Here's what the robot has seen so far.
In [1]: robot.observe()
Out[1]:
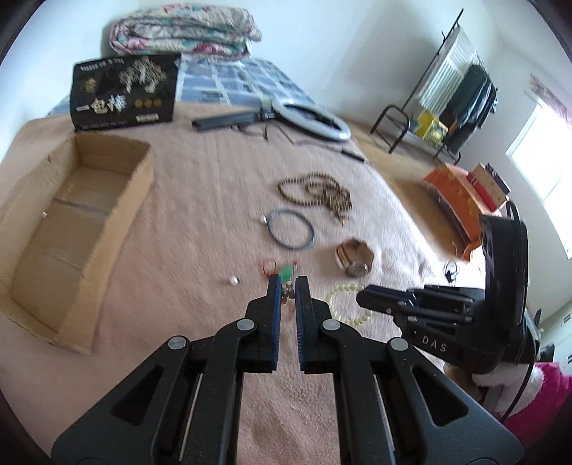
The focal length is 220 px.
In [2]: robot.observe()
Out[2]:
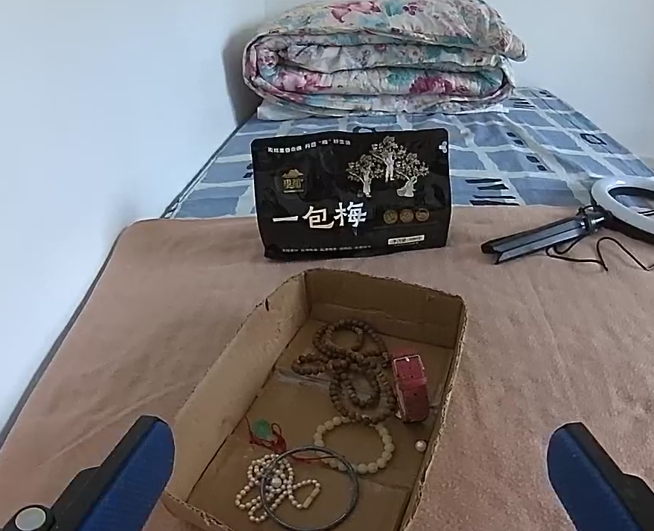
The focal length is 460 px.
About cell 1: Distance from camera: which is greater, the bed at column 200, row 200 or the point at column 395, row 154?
point at column 395, row 154
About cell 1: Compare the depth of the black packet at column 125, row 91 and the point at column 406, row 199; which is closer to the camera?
black packet at column 125, row 91
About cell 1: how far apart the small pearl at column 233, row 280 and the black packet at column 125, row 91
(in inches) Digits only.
15.9
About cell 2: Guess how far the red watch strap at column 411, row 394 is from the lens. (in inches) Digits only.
12.5
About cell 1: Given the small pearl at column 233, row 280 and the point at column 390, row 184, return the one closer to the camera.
small pearl at column 233, row 280
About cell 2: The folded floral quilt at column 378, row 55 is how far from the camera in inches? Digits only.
43.3
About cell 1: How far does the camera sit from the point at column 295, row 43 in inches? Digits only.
47.1
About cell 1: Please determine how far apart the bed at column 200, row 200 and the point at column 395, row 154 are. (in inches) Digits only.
76.5
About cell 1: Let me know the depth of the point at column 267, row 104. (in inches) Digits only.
24.3
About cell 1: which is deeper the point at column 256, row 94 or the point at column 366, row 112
point at column 366, row 112
